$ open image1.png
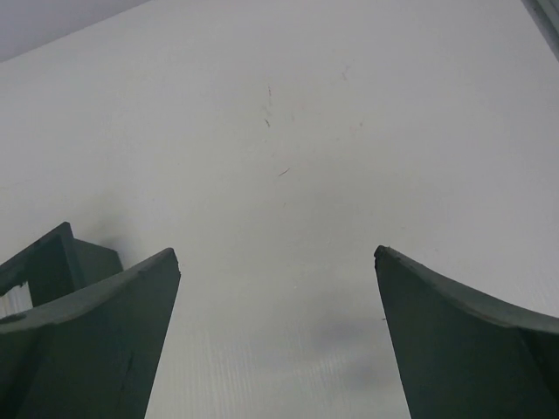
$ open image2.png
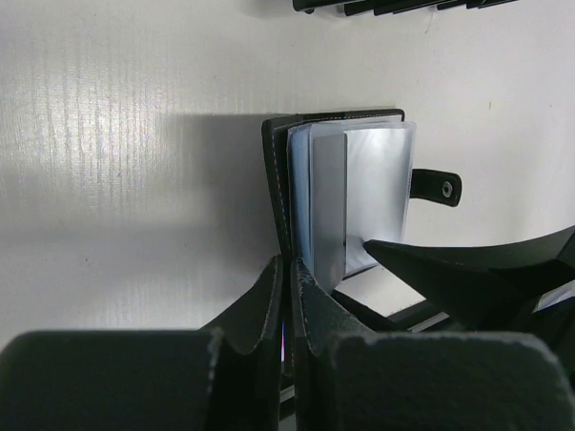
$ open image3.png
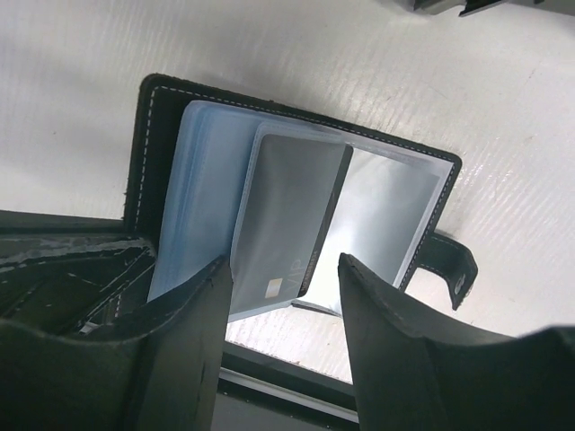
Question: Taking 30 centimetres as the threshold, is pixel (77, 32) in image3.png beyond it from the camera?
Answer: no

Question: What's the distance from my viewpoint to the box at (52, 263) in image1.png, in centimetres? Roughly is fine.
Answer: 35

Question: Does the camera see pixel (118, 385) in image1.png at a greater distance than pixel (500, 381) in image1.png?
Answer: yes

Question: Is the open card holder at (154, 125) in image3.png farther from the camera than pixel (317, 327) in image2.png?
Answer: yes

